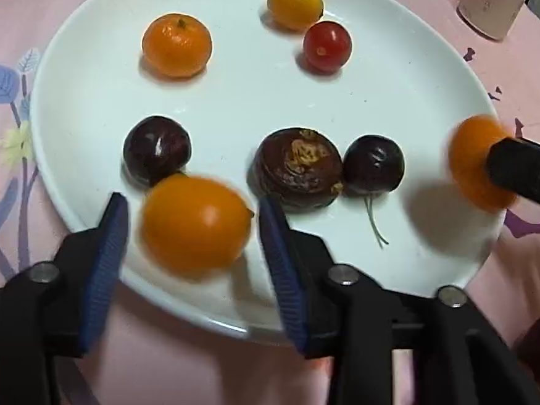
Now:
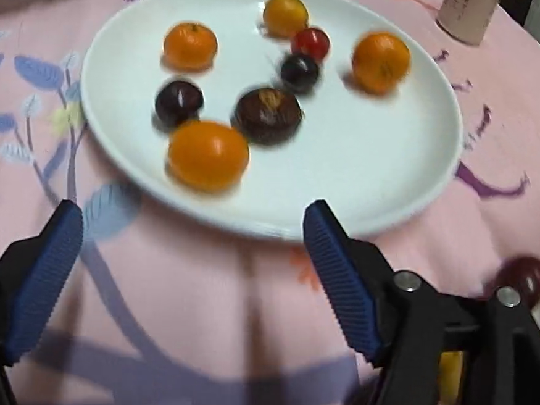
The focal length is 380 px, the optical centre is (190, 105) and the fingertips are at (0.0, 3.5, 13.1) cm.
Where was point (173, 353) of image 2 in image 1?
out of view
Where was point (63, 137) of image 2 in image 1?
[14, 172]
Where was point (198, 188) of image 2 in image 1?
[182, 264]
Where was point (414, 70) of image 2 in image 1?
[447, 76]
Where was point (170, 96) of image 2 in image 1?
[144, 142]
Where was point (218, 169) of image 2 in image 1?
[208, 246]
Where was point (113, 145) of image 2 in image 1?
[66, 195]
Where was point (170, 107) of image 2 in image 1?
[143, 158]
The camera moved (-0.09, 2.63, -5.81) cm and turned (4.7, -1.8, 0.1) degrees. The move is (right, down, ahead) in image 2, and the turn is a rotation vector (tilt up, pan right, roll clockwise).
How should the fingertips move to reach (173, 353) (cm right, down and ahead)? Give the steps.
In image 1: out of view, so can't triangulate
Depth by eye: about 13.9 cm
Right of the camera: about -0.7 cm
Down from the camera: about 10.8 cm
Offset = (right, down, depth) - fingertips = (-0.7, 10.8, 13.9) - (0.0, 3.5, 13.1) = (-0.7, 7.3, 0.8) cm
Would closing now pinch that exact spot? no
